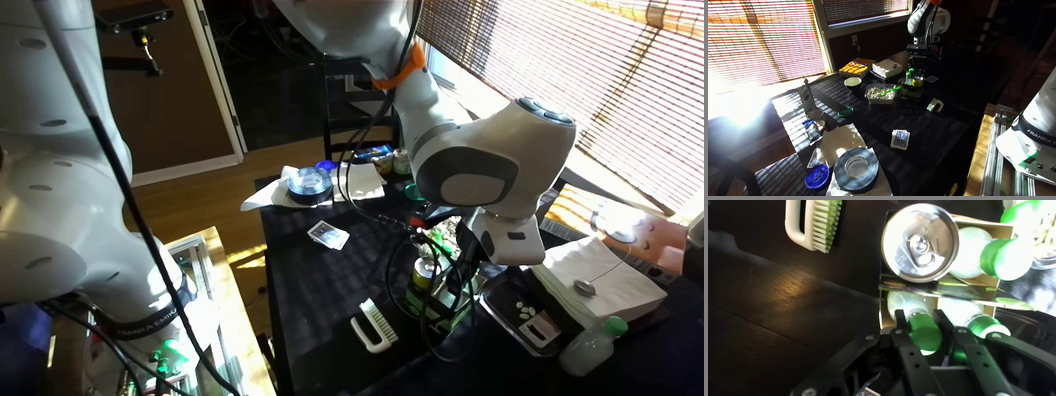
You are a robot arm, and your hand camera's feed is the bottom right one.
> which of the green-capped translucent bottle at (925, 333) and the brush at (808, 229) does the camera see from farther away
brush
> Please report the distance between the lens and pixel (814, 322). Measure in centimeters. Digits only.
32.9
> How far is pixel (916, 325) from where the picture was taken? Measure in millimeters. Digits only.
141
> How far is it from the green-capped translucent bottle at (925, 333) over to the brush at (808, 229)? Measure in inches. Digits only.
7.8
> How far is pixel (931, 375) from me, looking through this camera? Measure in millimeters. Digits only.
79
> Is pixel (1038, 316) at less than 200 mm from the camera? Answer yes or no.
no
